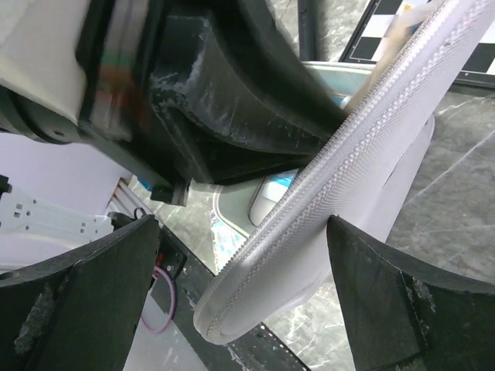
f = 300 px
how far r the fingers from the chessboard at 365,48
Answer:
397 millimetres
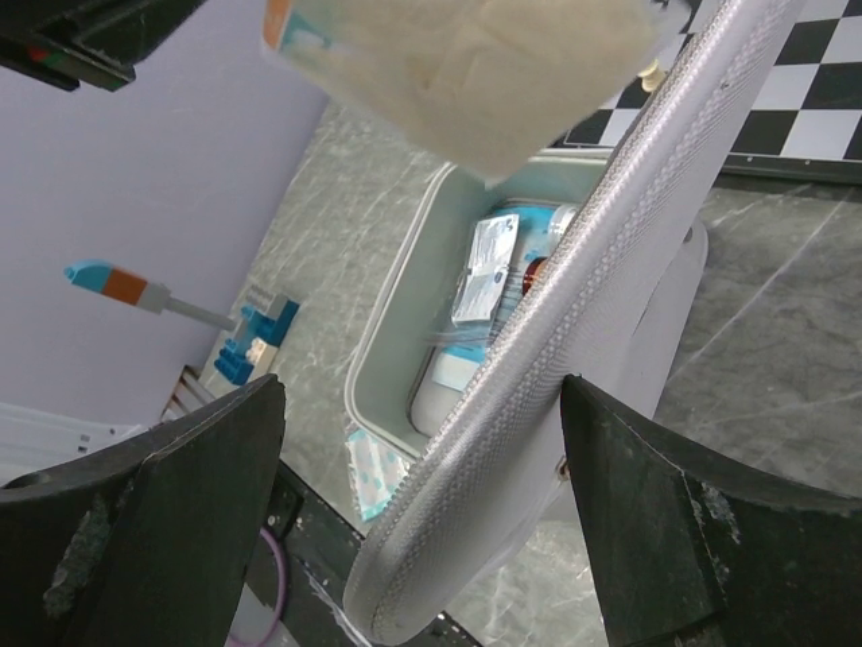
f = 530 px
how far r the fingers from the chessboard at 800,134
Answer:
349 millimetres
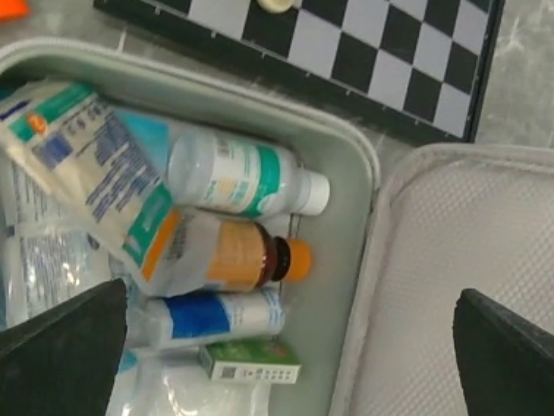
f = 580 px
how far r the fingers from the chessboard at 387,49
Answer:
316 millimetres
